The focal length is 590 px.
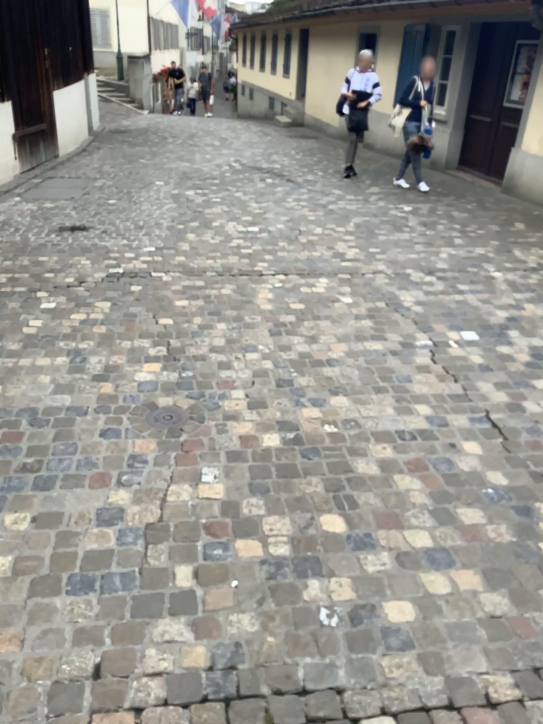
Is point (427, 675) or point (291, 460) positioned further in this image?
point (291, 460)

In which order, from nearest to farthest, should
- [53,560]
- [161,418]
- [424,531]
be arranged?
1. [53,560]
2. [424,531]
3. [161,418]

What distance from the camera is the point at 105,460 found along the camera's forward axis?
2.37 m

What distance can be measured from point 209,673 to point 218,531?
542 mm

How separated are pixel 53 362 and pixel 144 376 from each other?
50cm

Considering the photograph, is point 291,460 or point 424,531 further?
point 291,460

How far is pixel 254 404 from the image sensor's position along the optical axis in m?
2.81

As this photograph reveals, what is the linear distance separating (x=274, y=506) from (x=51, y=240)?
12.0ft

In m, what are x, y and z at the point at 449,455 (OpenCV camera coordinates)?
(0.77, 0.44, 2.55)

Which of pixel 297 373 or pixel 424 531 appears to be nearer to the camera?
pixel 424 531

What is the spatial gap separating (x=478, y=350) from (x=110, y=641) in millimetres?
2625

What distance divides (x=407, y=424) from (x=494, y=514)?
0.63 m

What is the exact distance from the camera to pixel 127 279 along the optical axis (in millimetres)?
4230

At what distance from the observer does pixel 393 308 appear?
4008 mm

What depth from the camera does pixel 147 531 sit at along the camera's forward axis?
2031 mm

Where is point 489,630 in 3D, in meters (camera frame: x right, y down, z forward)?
(0.65, 0.82, 1.75)

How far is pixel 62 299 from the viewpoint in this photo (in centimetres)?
385

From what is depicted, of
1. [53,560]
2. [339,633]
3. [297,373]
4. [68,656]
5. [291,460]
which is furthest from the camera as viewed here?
[297,373]

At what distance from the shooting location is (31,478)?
2.24 metres

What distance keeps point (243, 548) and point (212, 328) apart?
1806 mm

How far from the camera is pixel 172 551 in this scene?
1.96 meters

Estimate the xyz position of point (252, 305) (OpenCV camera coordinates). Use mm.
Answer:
(-124, -323, 3928)

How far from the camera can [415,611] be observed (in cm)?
180
